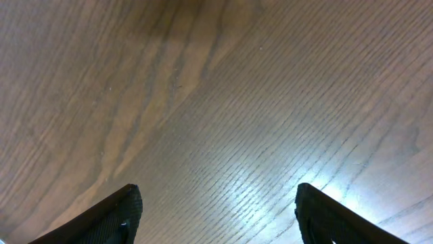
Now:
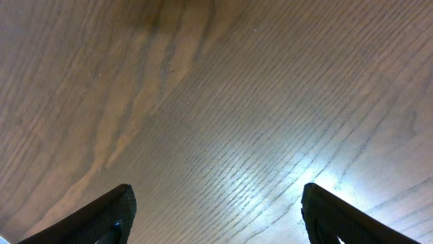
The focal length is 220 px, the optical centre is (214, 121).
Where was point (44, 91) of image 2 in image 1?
[56, 104]
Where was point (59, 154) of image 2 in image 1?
[67, 165]
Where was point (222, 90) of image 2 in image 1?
[228, 105]
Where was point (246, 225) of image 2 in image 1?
[250, 238]
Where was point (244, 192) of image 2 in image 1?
[248, 205]
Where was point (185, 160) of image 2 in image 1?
[191, 172]
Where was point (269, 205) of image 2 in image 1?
[273, 218]
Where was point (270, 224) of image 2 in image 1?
[274, 238]
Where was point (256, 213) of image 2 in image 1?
[260, 227]
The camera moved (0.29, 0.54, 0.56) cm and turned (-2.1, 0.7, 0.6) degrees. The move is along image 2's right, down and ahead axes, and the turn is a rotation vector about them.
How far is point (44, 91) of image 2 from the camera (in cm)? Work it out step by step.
Same point in image 1: (56, 104)
Lens distortion: small
Without the rotation = (56, 104) rotated by (2.1, -0.7, -0.6) degrees = (51, 97)
Parallax in x = 51 - 44 = 7 px, too small to triangulate
Depth ~ 21.6 cm
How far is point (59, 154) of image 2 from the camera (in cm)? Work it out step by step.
Same point in image 1: (67, 165)
Lens distortion: small
Without the rotation = (67, 165) rotated by (2.1, -0.7, -0.6) degrees = (65, 159)
Parallax in x = 65 - 59 = 6 px, too small to triangulate
Depth ~ 23.4 cm
